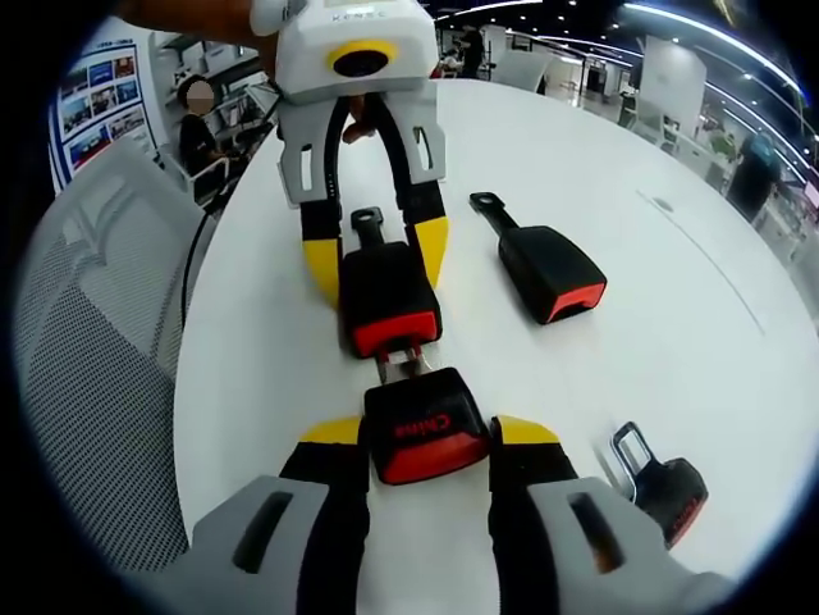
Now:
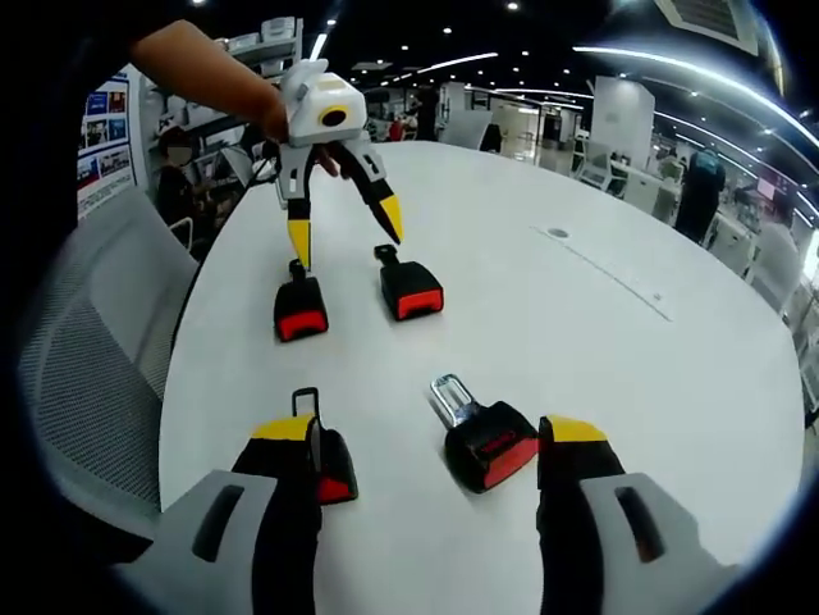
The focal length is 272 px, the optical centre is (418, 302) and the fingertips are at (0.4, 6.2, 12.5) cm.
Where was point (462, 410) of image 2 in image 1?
[642, 473]
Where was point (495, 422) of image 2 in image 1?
[678, 487]
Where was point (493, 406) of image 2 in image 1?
[673, 465]
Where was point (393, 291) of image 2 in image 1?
[536, 277]
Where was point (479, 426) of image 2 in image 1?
[659, 492]
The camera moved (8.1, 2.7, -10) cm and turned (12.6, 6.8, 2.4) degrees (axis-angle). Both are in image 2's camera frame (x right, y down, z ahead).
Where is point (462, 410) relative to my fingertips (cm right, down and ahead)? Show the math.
In image 1: (642, 473)
Lens distortion: too large to triangulate
Depth: about 18.0 cm
Right of the camera: about 3.1 cm
Down from the camera: about 7.7 cm
From the fingertips = (right, down, depth) - fingertips = (3.1, 7.7, 18.0) - (0.4, 6.2, 12.5) = (2.7, 1.5, 5.5) cm
Between the fingers? no
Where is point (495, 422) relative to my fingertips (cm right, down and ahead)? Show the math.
In image 1: (678, 487)
Lens distortion: too large to triangulate
Depth: about 15.4 cm
Right of the camera: about 4.9 cm
Down from the camera: about 7.6 cm
From the fingertips = (right, down, depth) - fingertips = (4.9, 7.6, 15.4) - (0.4, 6.2, 12.5) = (4.5, 1.4, 2.9) cm
Between the fingers? no
